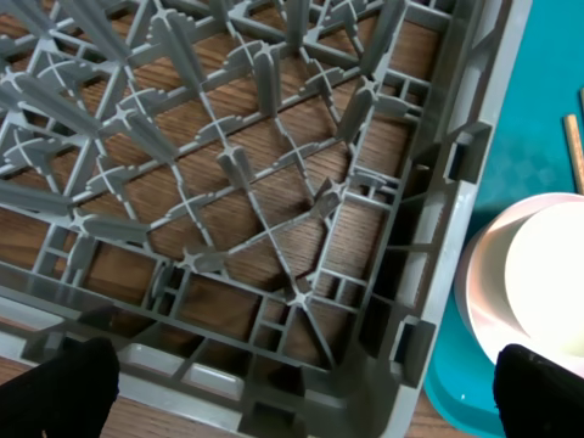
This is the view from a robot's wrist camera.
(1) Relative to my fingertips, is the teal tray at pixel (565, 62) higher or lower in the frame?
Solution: In the frame, the teal tray at pixel (565, 62) appears higher than the fingertips.
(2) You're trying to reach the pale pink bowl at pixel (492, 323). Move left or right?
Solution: Pretty sure it's right.
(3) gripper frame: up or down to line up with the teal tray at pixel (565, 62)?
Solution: In the gripper's own frame, pointing straight at the teal tray at pixel (565, 62) requires the gripper to move up.
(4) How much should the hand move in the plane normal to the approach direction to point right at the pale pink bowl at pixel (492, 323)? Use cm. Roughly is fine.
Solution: To line the gripper up with the pale pink bowl at pixel (492, 323) in its own frame, it should move 11 cm to the right and 8 cm down.
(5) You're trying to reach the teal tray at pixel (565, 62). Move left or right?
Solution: Pretty sure it's right.
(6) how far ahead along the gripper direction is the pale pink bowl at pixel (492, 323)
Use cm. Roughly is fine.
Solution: The pale pink bowl at pixel (492, 323) is 11 cm ahead.
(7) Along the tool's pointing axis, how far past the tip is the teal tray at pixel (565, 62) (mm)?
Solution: 244 mm or so.
